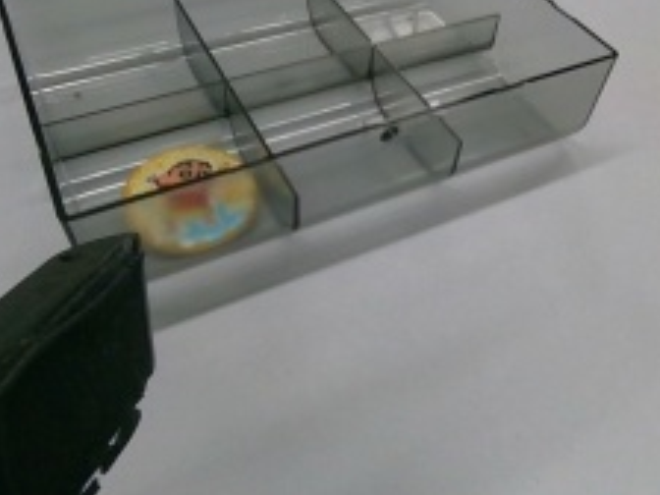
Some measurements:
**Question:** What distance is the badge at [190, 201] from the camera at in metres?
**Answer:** ~0.178 m

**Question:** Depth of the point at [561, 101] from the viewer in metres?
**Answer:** ~0.214 m

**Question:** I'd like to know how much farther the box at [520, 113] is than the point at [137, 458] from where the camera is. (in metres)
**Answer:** ~0.042 m

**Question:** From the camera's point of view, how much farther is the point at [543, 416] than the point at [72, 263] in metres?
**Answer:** ~0.092 m

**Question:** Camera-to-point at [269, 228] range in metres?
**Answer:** ~0.202 m

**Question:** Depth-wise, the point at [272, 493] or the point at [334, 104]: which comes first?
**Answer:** the point at [272, 493]

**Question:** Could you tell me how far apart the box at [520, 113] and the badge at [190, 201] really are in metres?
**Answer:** ~0.111 m

